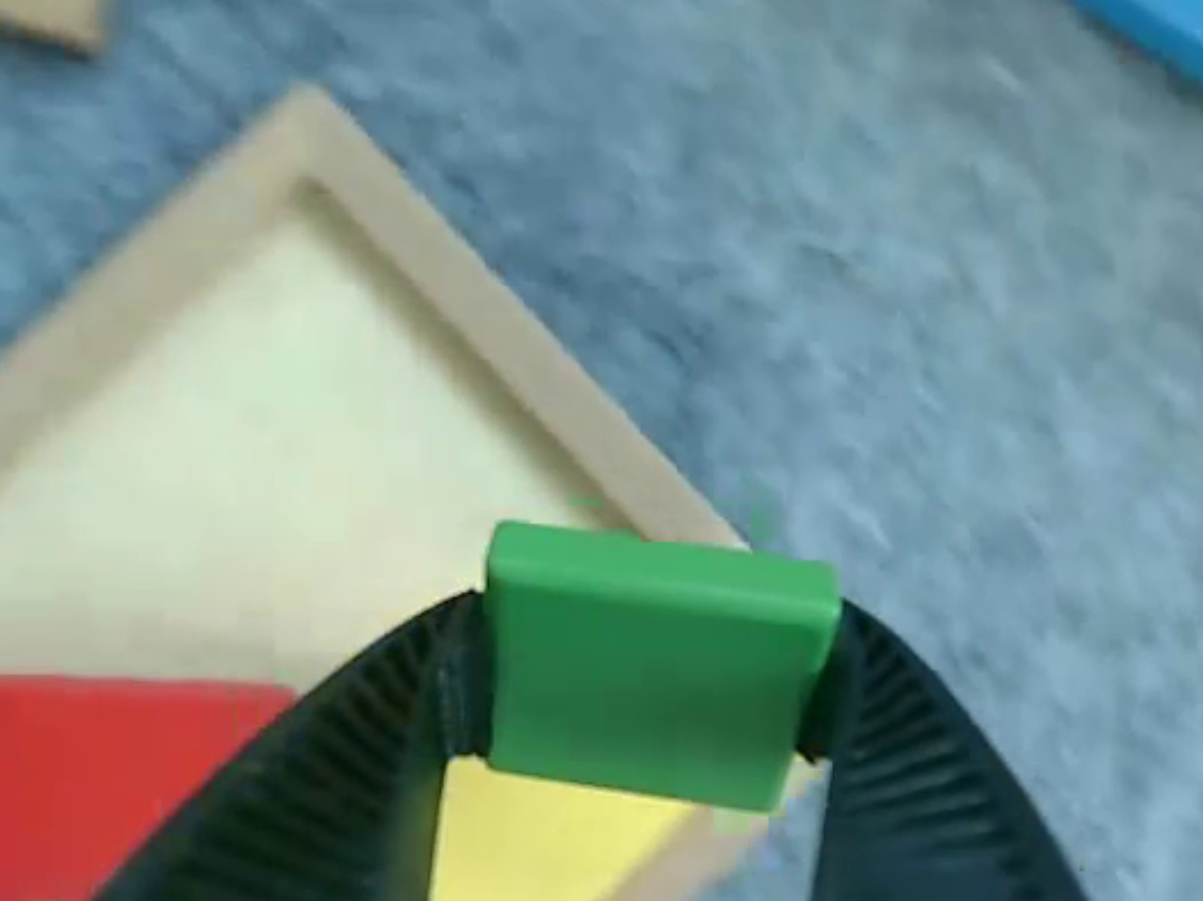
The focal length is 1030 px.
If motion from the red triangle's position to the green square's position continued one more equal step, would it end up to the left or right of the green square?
right
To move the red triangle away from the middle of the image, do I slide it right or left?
left
